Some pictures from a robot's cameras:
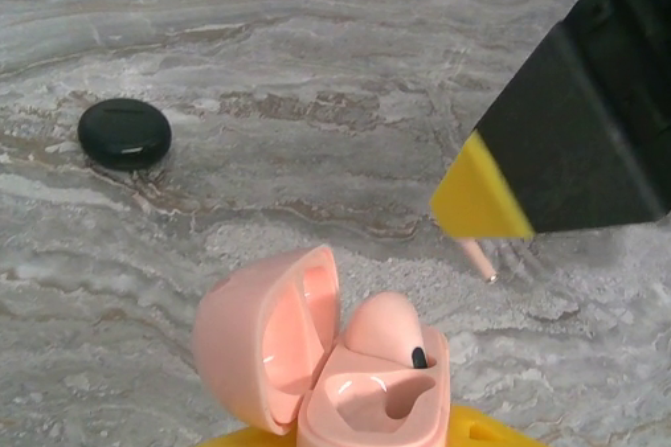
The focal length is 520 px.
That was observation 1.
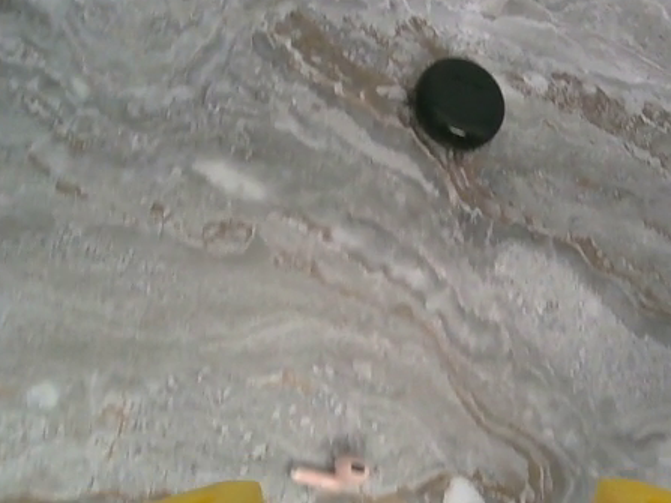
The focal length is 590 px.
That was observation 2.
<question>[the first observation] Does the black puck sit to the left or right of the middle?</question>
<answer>left</answer>
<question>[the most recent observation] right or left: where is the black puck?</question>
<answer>right</answer>
